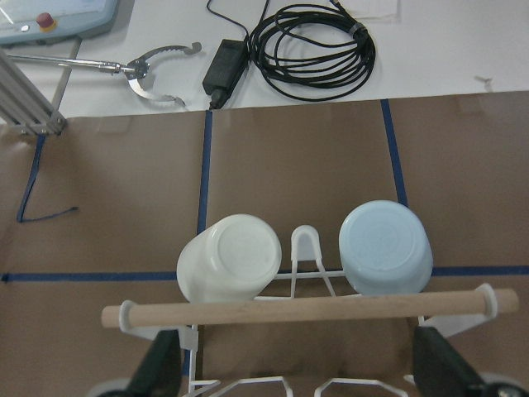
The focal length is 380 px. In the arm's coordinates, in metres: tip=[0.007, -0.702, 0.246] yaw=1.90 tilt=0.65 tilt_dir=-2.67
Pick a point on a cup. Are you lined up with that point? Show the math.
Cup: pixel (228, 264)
Where the gripper would land if it went straight down: (309, 385)
Error right in the picture ≈ -0.049 m
Error up in the picture ≈ 0.067 m
Picture right, in the arm's axes = (cos(yaw), sin(yaw)) = (cos(1.90), sin(1.90)) = (-0.323, 0.946)
Picture up, in the arm's axes = (-sin(yaw), cos(yaw)) = (-0.946, -0.323)
Move = error right × picture right + error up × picture up = -0.049 × (-0.323, 0.946) + 0.067 × (-0.946, -0.323) = (-0.048, -0.068) m
New position = tip + move = (0.007, -0.702) + (-0.048, -0.068) = (-0.041, -0.770) m
Length of the move = √((-0.048)² + (-0.068)²) = 0.083 m
Lined up (within 0.02 m)? 0.083 ≥ 0.02, so no
